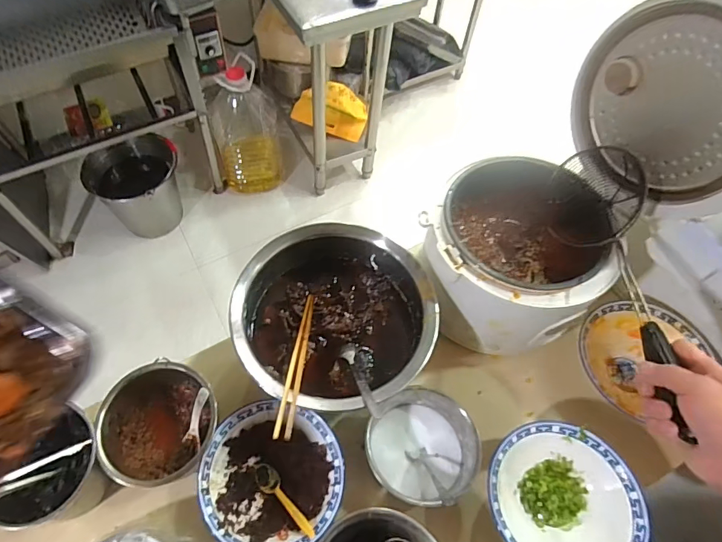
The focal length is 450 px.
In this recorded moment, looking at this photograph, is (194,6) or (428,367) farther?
(194,6)

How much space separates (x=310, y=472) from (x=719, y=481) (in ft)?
1.442

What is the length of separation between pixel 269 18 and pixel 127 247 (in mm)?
1070

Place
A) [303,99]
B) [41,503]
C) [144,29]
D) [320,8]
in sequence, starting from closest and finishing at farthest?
[41,503], [320,8], [144,29], [303,99]

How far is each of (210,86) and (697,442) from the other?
179.5cm

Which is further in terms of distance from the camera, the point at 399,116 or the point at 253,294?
the point at 399,116

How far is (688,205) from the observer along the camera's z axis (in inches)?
23.36

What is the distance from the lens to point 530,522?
63.2 cm

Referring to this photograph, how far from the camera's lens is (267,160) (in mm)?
1761

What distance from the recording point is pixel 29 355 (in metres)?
0.420

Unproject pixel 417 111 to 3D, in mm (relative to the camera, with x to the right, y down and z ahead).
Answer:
(265, -764, 2178)

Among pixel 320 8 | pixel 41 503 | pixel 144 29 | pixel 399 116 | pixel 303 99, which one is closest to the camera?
pixel 41 503

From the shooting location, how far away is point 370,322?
27.55 inches

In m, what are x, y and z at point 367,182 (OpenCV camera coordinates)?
(0.020, -0.374, 1.898)

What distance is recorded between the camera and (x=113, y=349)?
1462mm

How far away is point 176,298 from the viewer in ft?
5.182

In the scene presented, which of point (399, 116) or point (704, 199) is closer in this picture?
point (704, 199)

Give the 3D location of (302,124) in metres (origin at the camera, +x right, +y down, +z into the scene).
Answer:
(-0.233, -0.575, 1.746)

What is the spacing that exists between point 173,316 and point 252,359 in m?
1.107

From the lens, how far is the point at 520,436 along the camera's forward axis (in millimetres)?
645

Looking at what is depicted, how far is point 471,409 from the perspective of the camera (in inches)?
28.57

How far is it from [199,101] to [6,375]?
4.007 feet

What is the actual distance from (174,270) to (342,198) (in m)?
0.734
